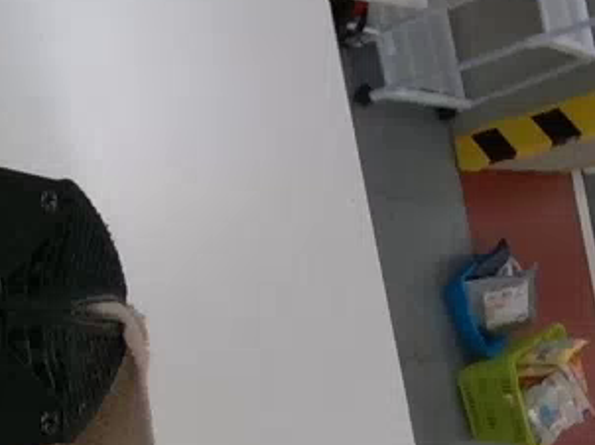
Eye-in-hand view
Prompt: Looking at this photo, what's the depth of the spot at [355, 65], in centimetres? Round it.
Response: 191

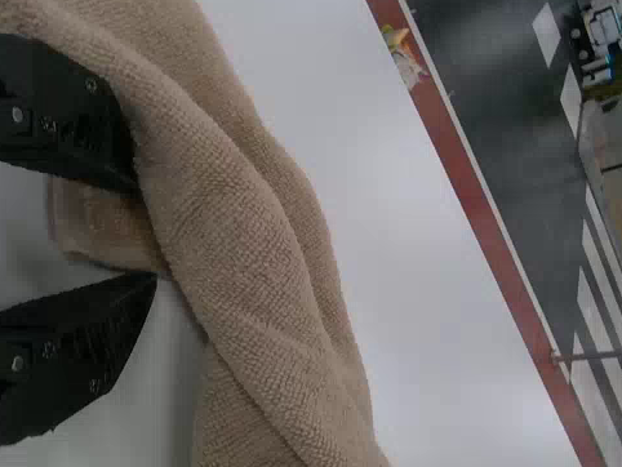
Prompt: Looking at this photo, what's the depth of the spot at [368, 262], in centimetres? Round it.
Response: 33

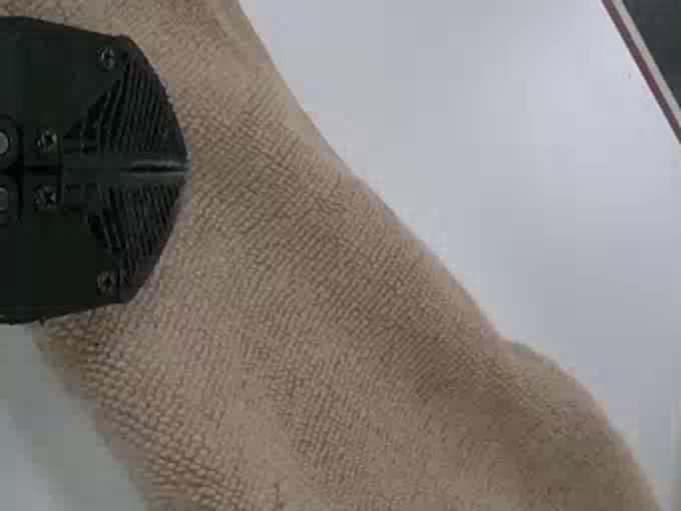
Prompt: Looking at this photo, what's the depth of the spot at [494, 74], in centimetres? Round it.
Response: 36

